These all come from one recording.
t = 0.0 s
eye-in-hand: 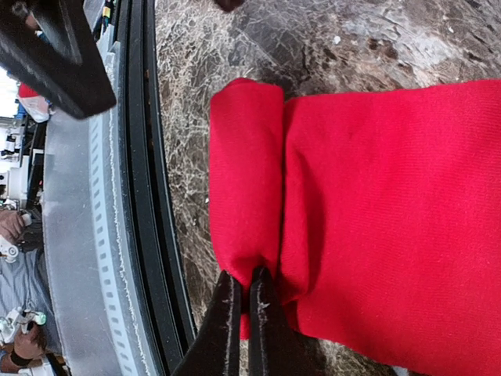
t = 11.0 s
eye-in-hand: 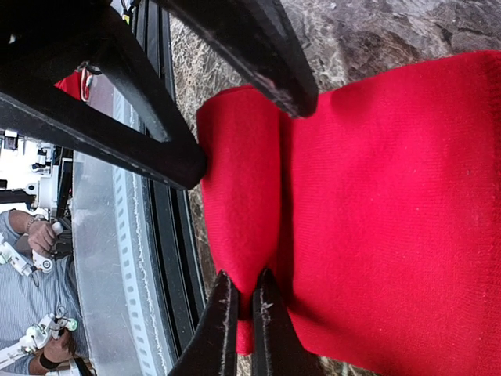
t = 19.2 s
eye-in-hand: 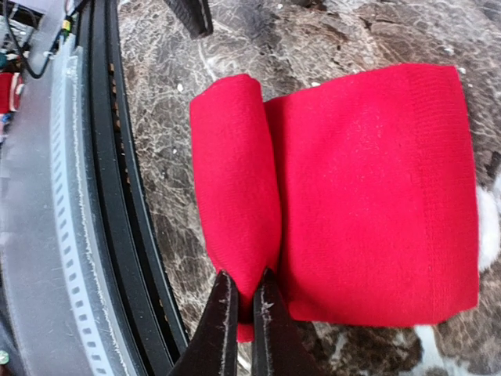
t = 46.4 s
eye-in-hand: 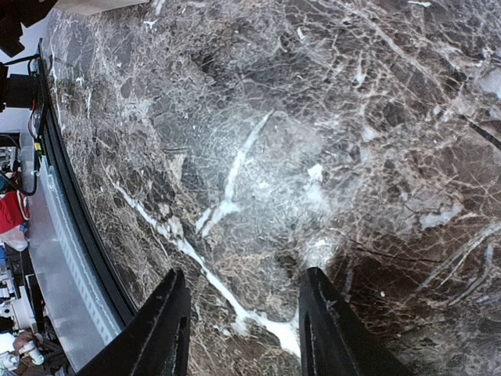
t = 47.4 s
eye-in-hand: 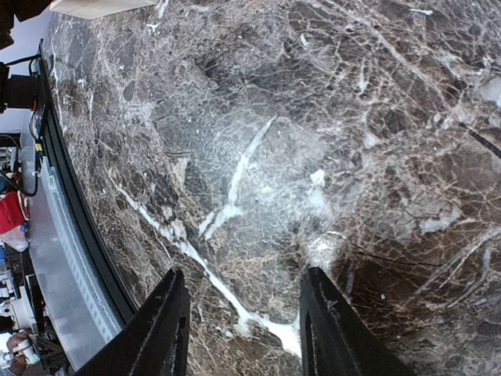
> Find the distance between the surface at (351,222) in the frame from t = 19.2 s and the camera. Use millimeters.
The surface at (351,222) in the frame from t = 19.2 s lies at roughly 73mm from the camera.
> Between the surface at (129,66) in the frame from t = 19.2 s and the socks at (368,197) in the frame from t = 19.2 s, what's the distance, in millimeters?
As the crow flies, the surface at (129,66) in the frame from t = 19.2 s to the socks at (368,197) in the frame from t = 19.2 s is 166mm.
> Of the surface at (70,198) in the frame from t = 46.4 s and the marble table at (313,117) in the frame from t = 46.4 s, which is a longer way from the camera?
Looking at the surface at (70,198) in the frame from t = 46.4 s and the marble table at (313,117) in the frame from t = 46.4 s, the one further back is the surface at (70,198) in the frame from t = 46.4 s.
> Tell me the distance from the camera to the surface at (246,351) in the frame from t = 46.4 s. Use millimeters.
Along the camera's viewing axis, the surface at (246,351) in the frame from t = 46.4 s is 126mm out.
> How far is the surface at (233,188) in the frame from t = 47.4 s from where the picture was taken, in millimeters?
Along the camera's viewing axis, the surface at (233,188) in the frame from t = 47.4 s is 125mm out.
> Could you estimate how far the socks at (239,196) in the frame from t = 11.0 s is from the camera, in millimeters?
From the lens, the socks at (239,196) in the frame from t = 11.0 s is about 75mm away.
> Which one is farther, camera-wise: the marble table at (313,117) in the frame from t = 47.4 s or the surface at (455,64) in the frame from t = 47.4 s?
Between the marble table at (313,117) in the frame from t = 47.4 s and the surface at (455,64) in the frame from t = 47.4 s, the object deeper in the scene is the marble table at (313,117) in the frame from t = 47.4 s.
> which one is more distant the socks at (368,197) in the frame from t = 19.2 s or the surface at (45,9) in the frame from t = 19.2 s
Of the socks at (368,197) in the frame from t = 19.2 s and the surface at (45,9) in the frame from t = 19.2 s, the more remote from the camera is the surface at (45,9) in the frame from t = 19.2 s.
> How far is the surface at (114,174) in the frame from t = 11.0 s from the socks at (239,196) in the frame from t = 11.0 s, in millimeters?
The surface at (114,174) in the frame from t = 11.0 s and the socks at (239,196) in the frame from t = 11.0 s sit about 207mm from each other.
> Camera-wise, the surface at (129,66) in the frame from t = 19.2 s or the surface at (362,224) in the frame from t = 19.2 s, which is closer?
Between the surface at (129,66) in the frame from t = 19.2 s and the surface at (362,224) in the frame from t = 19.2 s, the one more in the foreground is the surface at (362,224) in the frame from t = 19.2 s.
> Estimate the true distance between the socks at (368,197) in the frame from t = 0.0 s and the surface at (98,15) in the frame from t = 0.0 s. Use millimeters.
Between the socks at (368,197) in the frame from t = 0.0 s and the surface at (98,15) in the frame from t = 0.0 s, the distance is 426mm.
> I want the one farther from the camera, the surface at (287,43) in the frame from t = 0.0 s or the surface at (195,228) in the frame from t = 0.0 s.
Of the surface at (287,43) in the frame from t = 0.0 s and the surface at (195,228) in the frame from t = 0.0 s, the one sitting further away is the surface at (195,228) in the frame from t = 0.0 s.
